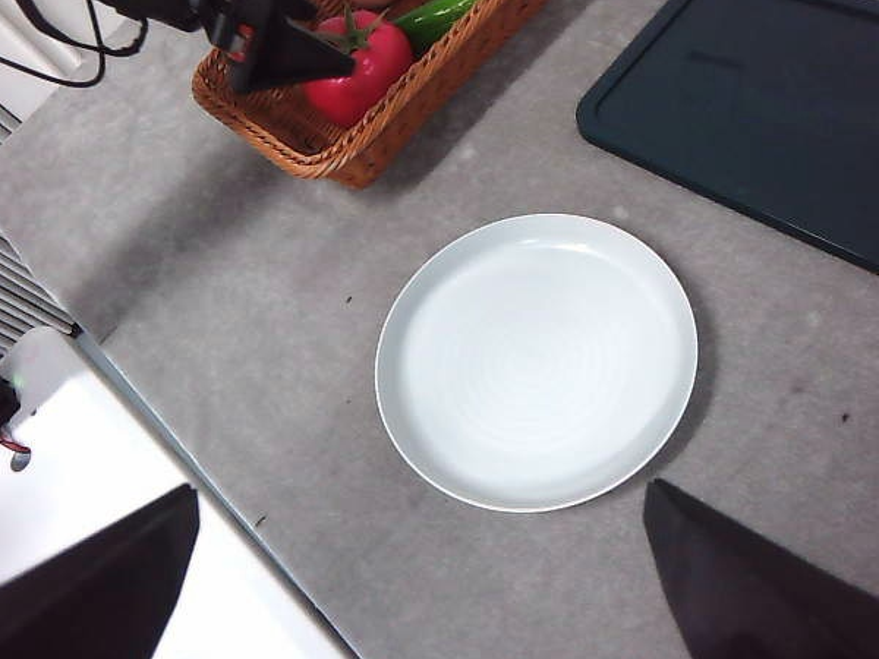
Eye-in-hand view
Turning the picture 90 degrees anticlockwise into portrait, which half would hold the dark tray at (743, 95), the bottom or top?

Top

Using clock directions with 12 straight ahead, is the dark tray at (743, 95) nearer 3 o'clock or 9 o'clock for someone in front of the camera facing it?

9 o'clock

